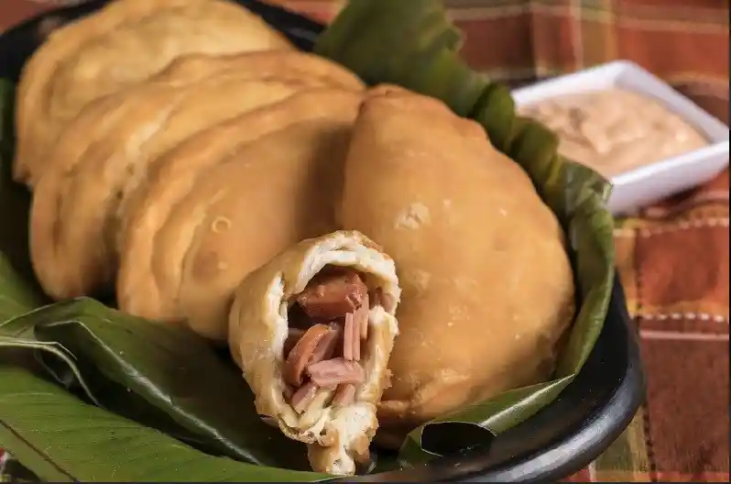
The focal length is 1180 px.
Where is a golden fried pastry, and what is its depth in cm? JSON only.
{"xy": [456, 258], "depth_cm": 41.9}
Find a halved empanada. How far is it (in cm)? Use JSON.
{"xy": [320, 343], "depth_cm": 37.2}
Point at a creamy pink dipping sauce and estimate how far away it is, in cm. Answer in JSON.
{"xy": [615, 129], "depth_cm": 62.5}
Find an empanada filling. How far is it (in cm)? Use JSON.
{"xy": [328, 341], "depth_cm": 37.4}
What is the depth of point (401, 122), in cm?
44.7
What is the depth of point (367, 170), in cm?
43.4
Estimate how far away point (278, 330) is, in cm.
37.7
